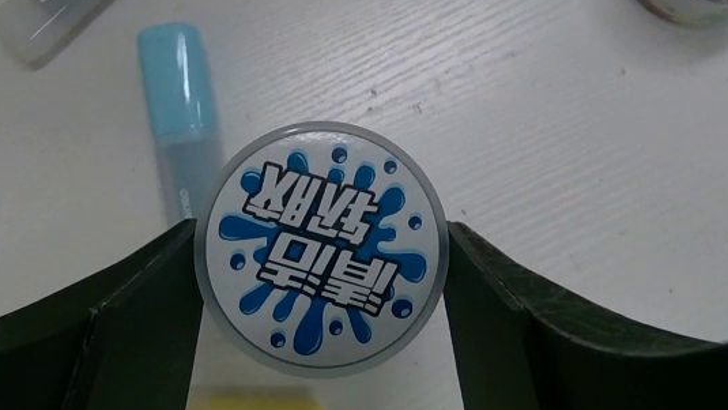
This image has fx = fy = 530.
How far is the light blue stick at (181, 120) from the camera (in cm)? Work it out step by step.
Physical size: about 2.4 cm
Edges: (150, 126), (215, 115)
Size in pixels = sqrt((215 - 150)^2 + (126 - 115)^2) = 66 px
Depth = focal length * physical size / size in pixels = 530 * 2.4 / 66 = 19.3 cm
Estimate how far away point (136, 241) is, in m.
0.20
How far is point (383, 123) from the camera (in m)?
0.21
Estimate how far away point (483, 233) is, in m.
0.21
